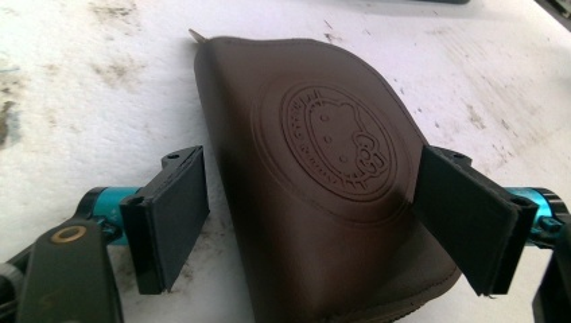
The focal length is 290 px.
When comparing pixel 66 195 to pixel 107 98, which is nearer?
pixel 66 195

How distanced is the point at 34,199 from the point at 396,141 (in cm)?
13.8

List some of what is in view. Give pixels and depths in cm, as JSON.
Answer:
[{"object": "white mat", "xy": [81, 101], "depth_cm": 10.6}, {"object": "brown pouch", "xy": [323, 175], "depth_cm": 9.9}]

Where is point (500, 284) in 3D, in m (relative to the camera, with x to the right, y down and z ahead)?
(0.050, 0.029, 0.067)

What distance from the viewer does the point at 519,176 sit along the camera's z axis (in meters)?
0.185

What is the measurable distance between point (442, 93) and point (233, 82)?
6.44 inches

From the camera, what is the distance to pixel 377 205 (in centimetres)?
10.2

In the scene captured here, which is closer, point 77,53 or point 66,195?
point 66,195

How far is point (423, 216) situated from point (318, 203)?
0.036 m

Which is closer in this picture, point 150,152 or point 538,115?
point 150,152

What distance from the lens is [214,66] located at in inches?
4.23

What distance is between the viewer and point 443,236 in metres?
0.085

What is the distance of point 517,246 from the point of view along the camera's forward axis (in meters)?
0.064

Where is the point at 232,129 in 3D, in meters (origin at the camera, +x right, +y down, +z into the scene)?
(-0.017, -0.010, 0.096)

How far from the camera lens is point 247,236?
87mm

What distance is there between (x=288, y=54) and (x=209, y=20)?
4.8cm

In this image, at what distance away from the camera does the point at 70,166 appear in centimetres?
9.4

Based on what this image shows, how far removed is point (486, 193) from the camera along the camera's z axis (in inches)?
2.72
